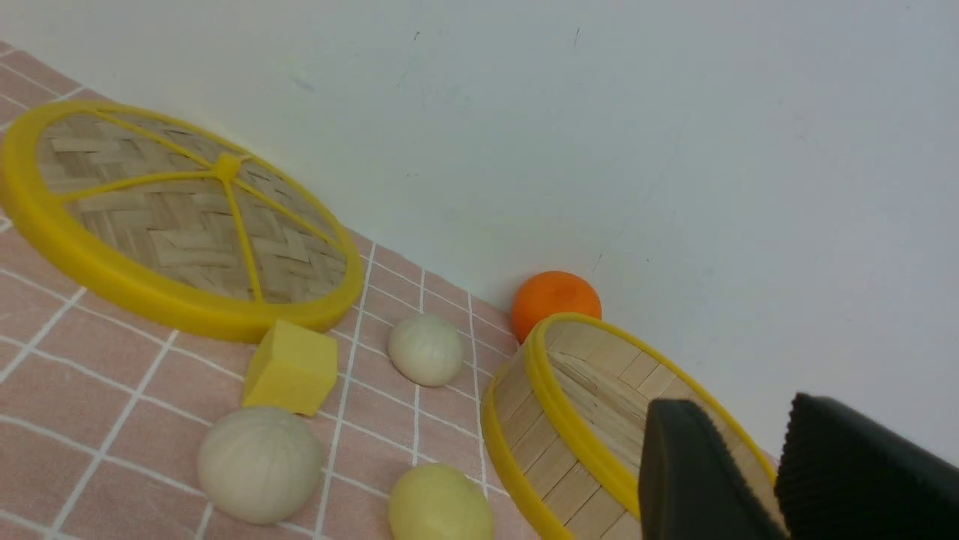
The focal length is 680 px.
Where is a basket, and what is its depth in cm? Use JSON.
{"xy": [520, 428], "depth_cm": 42.8}
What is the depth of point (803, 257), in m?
0.62
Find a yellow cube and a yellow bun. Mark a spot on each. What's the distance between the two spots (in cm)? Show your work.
Yellow cube: at (291, 367), depth ≈ 34.1 cm
Yellow bun: at (440, 503), depth ≈ 33.1 cm
Gap across the image ≈ 10.0 cm
Depth gap = 34.1 - 33.1 = 1.0 cm
Straight-line distance = sqrt(gap across the image^2 + depth gap^2) = sqrt(10.0^2 + 1.0^2) = 10.0 cm
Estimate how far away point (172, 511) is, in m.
0.28
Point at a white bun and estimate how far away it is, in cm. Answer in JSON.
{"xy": [258, 465], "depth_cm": 28.8}
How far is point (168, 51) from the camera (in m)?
0.51
